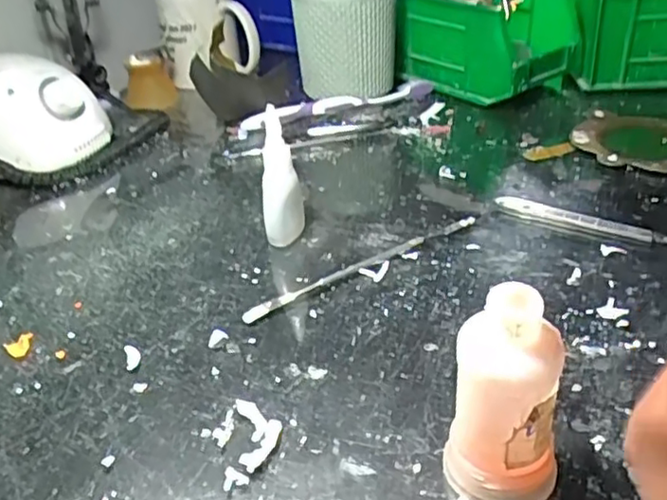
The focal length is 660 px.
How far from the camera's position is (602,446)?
0.28 m

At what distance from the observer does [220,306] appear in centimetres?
38.0

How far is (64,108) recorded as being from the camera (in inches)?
21.02

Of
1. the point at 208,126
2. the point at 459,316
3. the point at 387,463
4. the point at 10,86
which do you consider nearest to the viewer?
the point at 387,463

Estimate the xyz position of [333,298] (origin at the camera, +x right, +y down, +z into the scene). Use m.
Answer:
(0.000, 0.028, 0.378)

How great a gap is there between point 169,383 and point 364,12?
1.247 ft

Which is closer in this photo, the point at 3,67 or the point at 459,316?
the point at 459,316

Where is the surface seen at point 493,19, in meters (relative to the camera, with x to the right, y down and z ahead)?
(0.136, -0.197, 0.565)

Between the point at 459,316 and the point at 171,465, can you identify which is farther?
the point at 459,316

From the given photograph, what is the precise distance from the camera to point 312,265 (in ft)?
1.34

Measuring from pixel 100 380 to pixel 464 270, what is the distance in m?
0.21

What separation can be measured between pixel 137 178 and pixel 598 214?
344 millimetres

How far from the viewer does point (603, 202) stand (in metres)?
0.44

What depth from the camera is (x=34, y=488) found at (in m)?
0.28

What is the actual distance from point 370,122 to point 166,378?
314 mm

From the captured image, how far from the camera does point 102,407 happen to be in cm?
32.0

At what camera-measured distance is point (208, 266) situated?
415mm

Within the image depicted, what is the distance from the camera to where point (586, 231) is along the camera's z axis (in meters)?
0.41

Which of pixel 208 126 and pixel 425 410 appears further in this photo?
pixel 208 126

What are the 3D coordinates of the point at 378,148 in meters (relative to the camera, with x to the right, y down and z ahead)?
(0.037, -0.083, 0.540)

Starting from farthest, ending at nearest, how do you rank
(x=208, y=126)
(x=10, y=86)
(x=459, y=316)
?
1. (x=208, y=126)
2. (x=10, y=86)
3. (x=459, y=316)

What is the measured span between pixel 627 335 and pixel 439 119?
0.960ft

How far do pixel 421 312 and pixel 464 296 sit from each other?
1.12 inches
